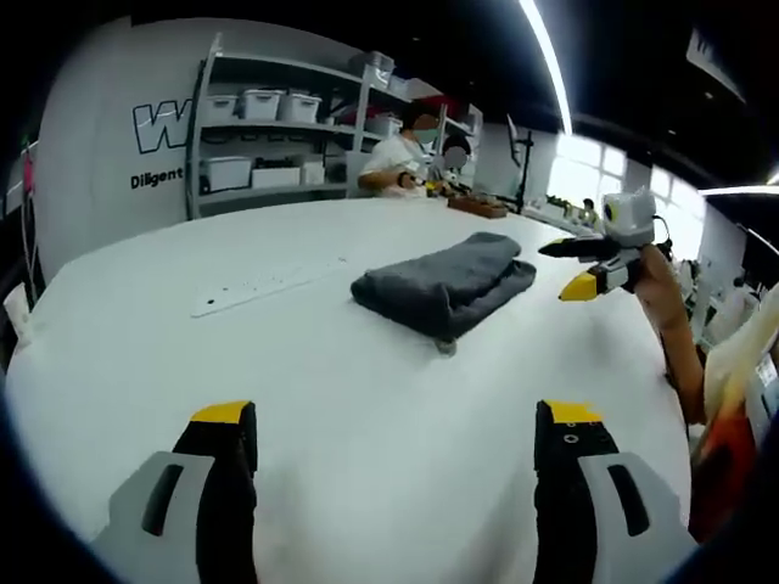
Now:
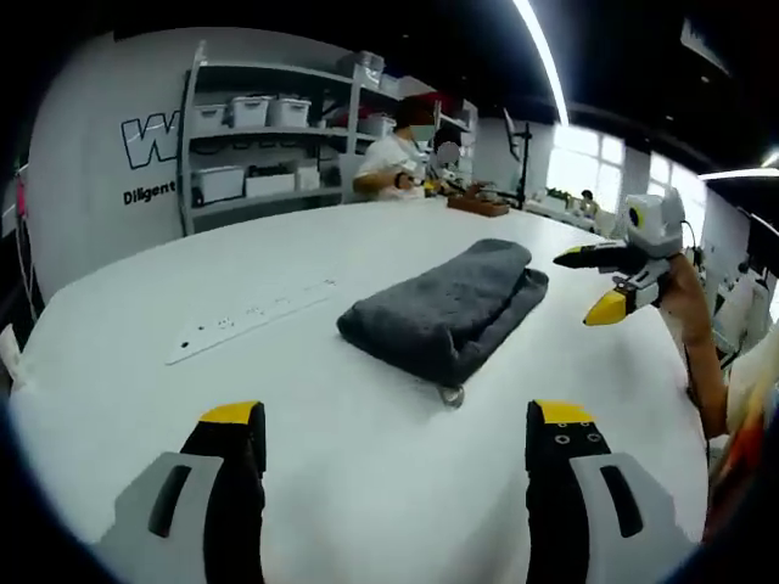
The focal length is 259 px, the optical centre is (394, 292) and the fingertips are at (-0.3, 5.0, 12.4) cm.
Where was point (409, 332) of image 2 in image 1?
[412, 290]
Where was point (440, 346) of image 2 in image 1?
[438, 304]
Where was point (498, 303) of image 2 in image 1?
[488, 281]
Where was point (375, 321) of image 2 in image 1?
[384, 284]
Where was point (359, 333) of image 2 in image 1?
[371, 296]
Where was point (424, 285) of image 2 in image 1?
[425, 264]
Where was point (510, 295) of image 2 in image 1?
[499, 276]
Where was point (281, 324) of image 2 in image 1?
[300, 290]
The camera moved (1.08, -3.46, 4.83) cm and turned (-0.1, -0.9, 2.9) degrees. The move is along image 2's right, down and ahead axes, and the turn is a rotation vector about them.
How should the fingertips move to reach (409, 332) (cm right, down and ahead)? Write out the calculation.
Match in image 1: (412, 290)
Lens distortion: small
Corrected for the turn = (412, 290) rotated by (0.1, 0.9, -2.9) degrees = (416, 289)
Parallax in y = 289 - 332 = -43 px
Pixels from centre = 289 - 292 = -3 px
Depth = (focal length * move down - pixels from centre * move ahead) / parallax = (259 * (-3.46) - (-3) * 4.83) / (-43) = (-896.14 - (-14.49)) / (-43) = -881.65 / (-43) = 20.5 cm
Right of the camera = (x - centre x) * depth / focal length = (409 - 394) * 20.5 / 259 = 1.2 cm
Down from the camera = (y - centre y) * depth / focal length = (332 - 292) * 20.5 / 259 = 3.2 cm
From the fingertips = (right, down, depth) - fingertips = (1.2, 3.2, 20.5) - (-0.3, 5.0, 12.4) = (1.5, -1.8, 8.1) cm
Between the fingers? no
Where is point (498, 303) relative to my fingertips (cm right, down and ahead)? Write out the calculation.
Match in image 1: (488, 281)
Lens distortion: too large to triangulate
Depth by eye ≈ 27.8 cm
Right of the camera ≈ 11.8 cm
Down from the camera ≈ 1.2 cm
From the fingertips = (right, down, depth) - fingertips = (11.8, 1.2, 27.8) - (-0.3, 5.0, 12.4) = (12.1, -3.8, 15.4) cm
Between the fingers? no
